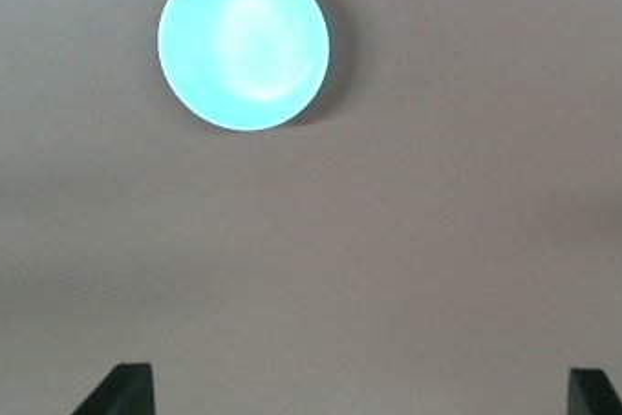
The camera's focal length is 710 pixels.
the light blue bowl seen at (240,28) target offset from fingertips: 0.115 m left, 0.091 m up, 0.378 m forward.
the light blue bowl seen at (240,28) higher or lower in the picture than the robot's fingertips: Higher.
